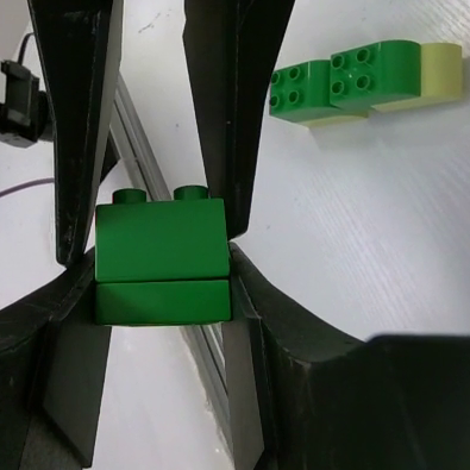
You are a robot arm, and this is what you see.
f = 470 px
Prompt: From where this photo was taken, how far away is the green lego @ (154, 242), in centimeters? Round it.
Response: Estimated at 11 centimeters.

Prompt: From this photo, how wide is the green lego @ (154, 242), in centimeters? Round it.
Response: Best guess: 2 centimeters.

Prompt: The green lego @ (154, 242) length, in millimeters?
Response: around 30 millimeters

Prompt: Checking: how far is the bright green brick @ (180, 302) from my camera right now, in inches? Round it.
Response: That's 4 inches.

